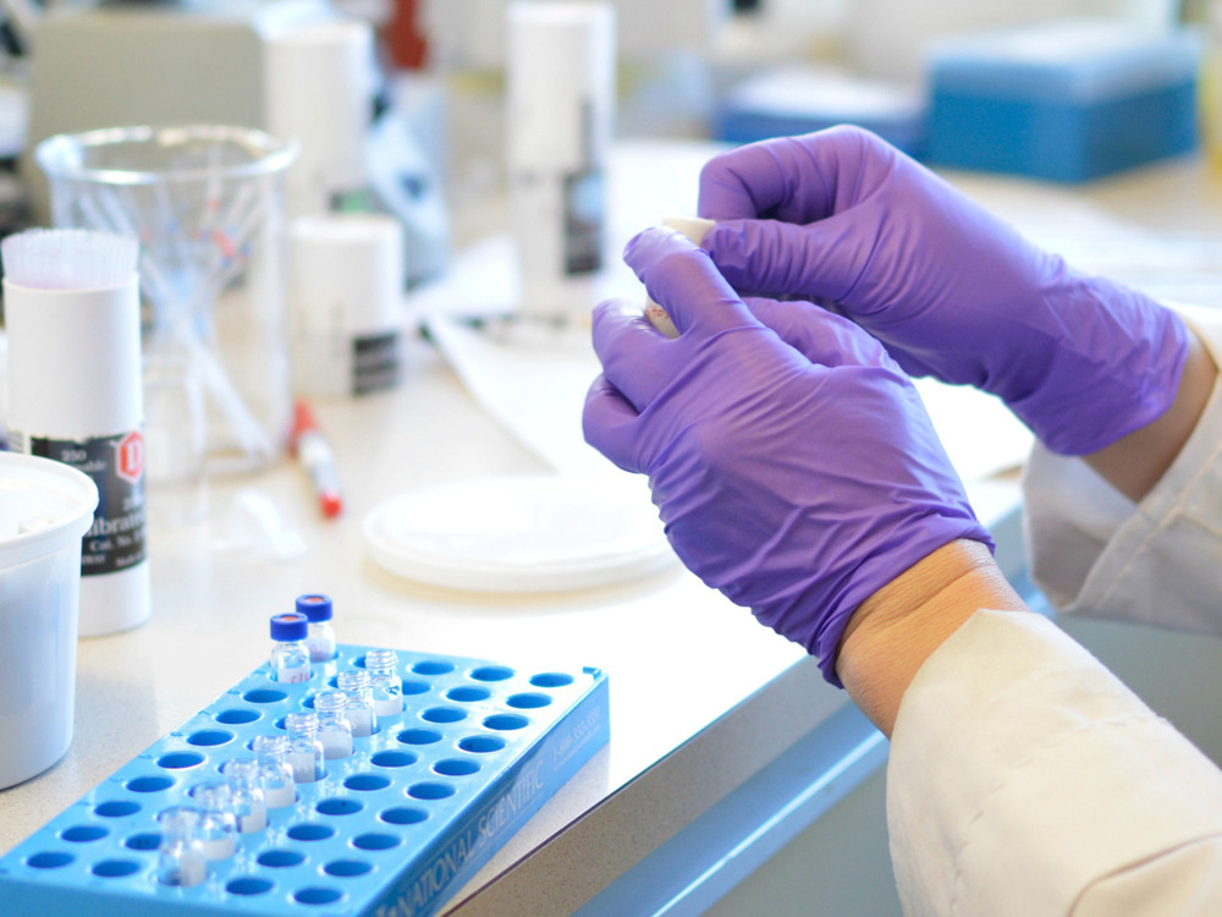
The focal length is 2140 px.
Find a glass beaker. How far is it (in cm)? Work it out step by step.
Position in the image: (198, 262)
Edge pixels: (139, 127), (279, 455)
Span in the image = √((279 − 139)² + (455 − 127)²) = 357 px
Actual span ≈ 13.3 cm
Depth = focal length × actual span / span in the image = 2140 × 13.3 / 357 = 79.7 cm
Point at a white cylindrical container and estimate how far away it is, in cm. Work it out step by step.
Position in the image: (321, 109)
Edge pixels: (321, 23), (324, 212)
Span in the image = √((324 − 321)² + (212 − 23)²) = 189 px
Actual span ≈ 8.2 cm
Depth = focal length × actual span / span in the image = 2140 × 8.2 / 189 = 92.8 cm
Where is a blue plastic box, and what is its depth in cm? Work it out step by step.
Position in the image: (1063, 99)
Edge pixels: (929, 109), (1195, 92)
Span in the image = √((1195 − 929)² + (109 − 92)²) = 267 px
Actual span ≈ 15.5 cm
Depth = focal length × actual span / span in the image = 2140 × 15.5 / 267 = 124.2 cm
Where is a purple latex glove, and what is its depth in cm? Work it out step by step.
Position in the image: (942, 285)
Edge pixels: (708, 164), (1170, 402)
Span in the image = √((1170 − 708)² + (402 − 164)²) = 520 px
Actual span ≈ 17.0 cm
Depth = focal length × actual span / span in the image = 2140 × 17.0 / 520 = 70.0 cm
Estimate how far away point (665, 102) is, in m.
1.389
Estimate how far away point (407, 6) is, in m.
1.626
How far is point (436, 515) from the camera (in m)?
0.736
